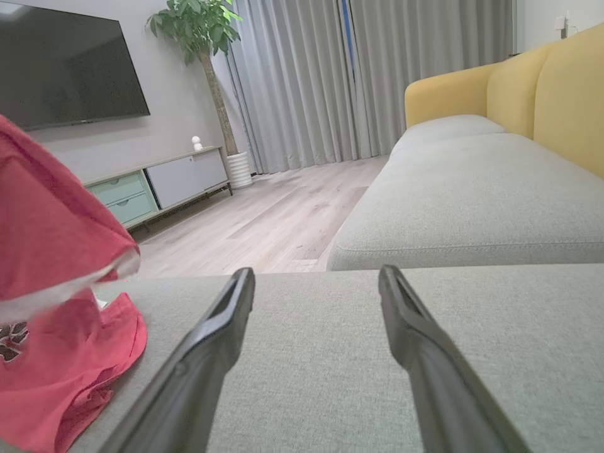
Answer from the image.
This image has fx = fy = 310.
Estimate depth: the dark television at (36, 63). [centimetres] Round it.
192
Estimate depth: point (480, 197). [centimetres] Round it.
59
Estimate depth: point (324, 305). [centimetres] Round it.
34
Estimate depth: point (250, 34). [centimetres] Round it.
358
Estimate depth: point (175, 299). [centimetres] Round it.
44
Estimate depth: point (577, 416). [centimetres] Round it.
17
